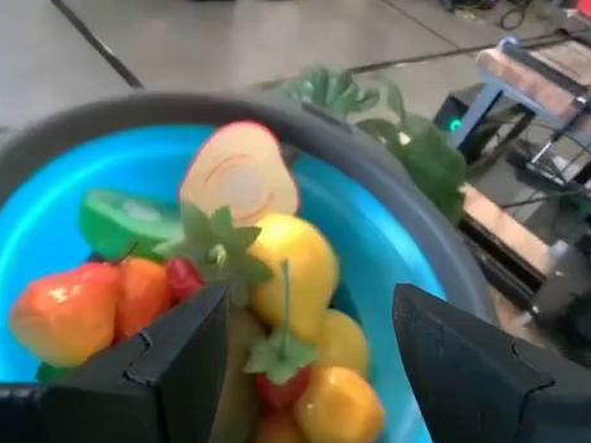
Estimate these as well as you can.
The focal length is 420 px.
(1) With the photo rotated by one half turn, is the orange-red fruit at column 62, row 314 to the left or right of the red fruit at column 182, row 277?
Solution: right
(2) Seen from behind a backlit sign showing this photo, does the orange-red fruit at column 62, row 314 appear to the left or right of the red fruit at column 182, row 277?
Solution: right
